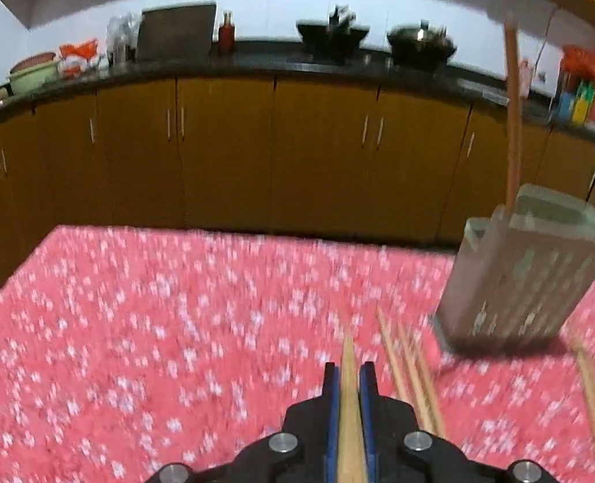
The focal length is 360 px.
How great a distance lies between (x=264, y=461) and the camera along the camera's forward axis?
67mm

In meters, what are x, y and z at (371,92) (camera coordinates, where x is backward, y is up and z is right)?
(-1.208, 0.556, 0.253)

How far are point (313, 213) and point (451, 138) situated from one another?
65.1 cm

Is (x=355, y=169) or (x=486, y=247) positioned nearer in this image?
(x=486, y=247)

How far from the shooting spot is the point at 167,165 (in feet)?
4.514

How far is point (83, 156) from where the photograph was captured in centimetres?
133.5

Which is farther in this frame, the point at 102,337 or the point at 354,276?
the point at 354,276

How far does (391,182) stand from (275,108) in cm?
54.8

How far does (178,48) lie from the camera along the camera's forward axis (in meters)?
1.553

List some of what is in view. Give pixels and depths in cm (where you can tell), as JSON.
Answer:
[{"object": "red flowered tablecloth", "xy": [148, 342], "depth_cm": 27.6}, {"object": "beige perforated utensil holder", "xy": [523, 280], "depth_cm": 23.0}, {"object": "kitchen counter", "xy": [263, 67], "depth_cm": 117.4}, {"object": "wooden chopstick", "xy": [350, 447]}]

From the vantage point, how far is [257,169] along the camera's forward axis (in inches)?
54.66

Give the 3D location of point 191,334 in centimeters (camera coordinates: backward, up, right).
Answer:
(-28.9, -7.7, -9.3)

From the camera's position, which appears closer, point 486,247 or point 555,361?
point 486,247

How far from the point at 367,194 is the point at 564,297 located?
1.217m

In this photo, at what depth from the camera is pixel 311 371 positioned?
26.4 centimetres

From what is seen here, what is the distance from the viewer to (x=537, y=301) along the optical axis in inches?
9.58

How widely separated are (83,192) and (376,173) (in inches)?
51.62

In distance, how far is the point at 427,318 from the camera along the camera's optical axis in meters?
0.319
